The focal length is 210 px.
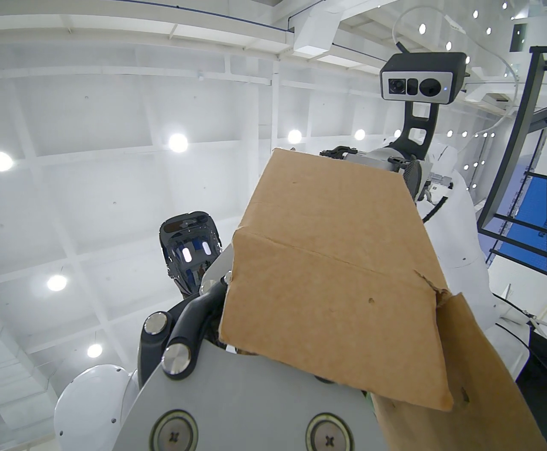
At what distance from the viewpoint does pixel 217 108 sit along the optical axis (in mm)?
3449

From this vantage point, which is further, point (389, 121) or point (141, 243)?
point (389, 121)

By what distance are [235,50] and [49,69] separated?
2.52m

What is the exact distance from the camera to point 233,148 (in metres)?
3.83

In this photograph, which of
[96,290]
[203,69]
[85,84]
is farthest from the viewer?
[96,290]

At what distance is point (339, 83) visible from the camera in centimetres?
407.9

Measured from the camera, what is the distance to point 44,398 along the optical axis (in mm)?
3910

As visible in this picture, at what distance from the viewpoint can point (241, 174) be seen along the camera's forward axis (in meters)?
4.07

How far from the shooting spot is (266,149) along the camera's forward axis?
157.35 inches

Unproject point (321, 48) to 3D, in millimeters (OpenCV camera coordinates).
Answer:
(971, -2582, 2896)

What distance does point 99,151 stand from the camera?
3.04 metres

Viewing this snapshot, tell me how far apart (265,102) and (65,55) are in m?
2.85

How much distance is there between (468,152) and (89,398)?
7.70 metres

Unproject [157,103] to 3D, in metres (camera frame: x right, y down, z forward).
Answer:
(-1.501, -1.795, 3.102)

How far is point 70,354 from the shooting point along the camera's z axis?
13.263 feet

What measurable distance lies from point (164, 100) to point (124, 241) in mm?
2457

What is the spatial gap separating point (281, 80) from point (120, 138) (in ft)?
9.41

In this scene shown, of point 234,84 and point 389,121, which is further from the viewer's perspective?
point 389,121

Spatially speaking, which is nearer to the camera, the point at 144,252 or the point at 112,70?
the point at 112,70

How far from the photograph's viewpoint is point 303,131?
4158mm

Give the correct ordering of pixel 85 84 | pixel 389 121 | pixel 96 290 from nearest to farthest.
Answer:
pixel 85 84 → pixel 96 290 → pixel 389 121

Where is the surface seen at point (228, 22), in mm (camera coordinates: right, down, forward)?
(-366, -2680, 2629)

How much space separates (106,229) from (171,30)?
3.15 meters
